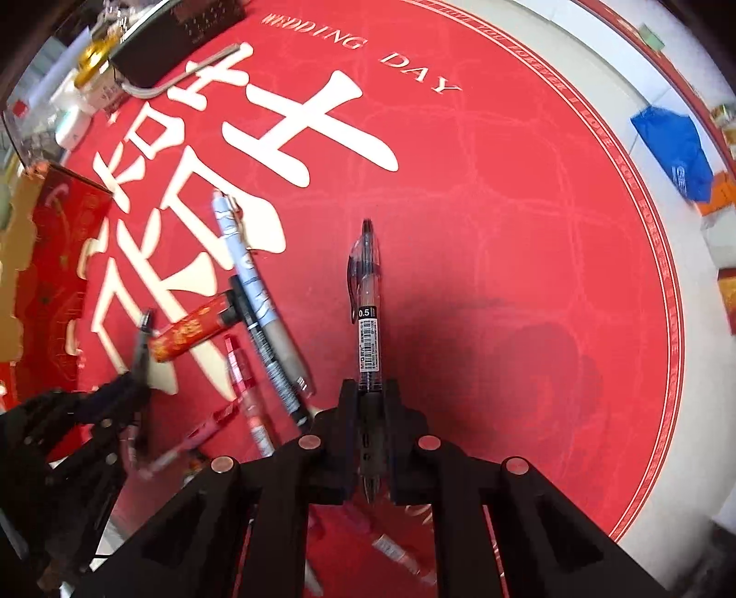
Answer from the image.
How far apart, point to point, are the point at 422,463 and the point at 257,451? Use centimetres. Somewhere around 11 cm.
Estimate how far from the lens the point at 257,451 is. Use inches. Roughly 6 in.
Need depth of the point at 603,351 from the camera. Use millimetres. I'd say 130 mm.
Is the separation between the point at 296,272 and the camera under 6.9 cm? Nope
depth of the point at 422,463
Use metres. The point at 422,463 sits about 0.07 m away.
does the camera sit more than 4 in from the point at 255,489 Nope
